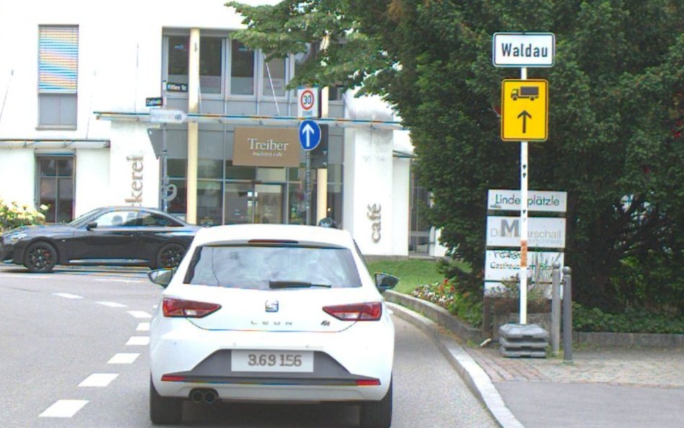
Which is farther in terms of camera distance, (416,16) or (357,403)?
(416,16)

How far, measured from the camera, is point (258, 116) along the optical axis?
207 feet

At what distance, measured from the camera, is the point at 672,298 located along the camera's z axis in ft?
93.8

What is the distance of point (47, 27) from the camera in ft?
212

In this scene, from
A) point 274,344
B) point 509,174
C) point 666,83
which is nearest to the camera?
point 274,344

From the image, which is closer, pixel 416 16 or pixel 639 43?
pixel 639 43

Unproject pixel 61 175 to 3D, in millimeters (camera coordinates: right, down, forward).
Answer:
(-7374, -1018, 64562)

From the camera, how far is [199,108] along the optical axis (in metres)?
56.5

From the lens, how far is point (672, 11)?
25020 mm

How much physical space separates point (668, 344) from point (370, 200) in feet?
132

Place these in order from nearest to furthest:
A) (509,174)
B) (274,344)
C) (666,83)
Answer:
(274,344), (666,83), (509,174)

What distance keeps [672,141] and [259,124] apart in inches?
1515

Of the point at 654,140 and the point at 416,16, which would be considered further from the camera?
the point at 416,16

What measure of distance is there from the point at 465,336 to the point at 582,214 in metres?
3.13

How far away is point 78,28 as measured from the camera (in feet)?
212

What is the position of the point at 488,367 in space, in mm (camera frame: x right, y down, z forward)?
(1360, 1418, 23044)

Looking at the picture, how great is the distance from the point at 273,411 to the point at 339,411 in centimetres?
45

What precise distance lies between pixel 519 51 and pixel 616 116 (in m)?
1.26

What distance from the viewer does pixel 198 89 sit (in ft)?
186

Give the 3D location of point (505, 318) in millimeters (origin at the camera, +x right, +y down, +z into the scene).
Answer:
(1718, 1090, 26011)

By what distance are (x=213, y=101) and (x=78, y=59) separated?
3.75 meters

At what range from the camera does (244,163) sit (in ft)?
213

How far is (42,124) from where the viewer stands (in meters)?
64.6
